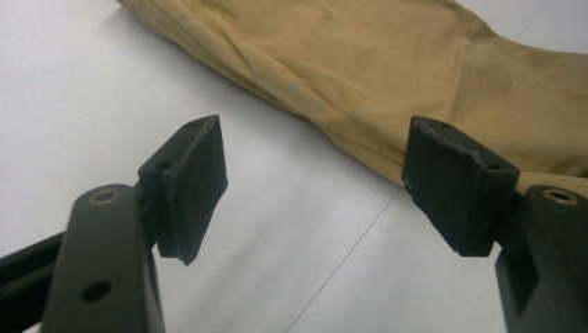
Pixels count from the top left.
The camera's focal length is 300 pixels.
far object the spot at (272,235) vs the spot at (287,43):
The spot at (287,43)
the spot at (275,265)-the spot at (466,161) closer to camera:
The spot at (466,161)
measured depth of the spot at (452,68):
0.218 m
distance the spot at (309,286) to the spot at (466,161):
0.096 m
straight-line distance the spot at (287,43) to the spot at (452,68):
0.121 m
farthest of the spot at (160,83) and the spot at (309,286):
The spot at (160,83)
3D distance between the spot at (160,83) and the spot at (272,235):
0.125 m
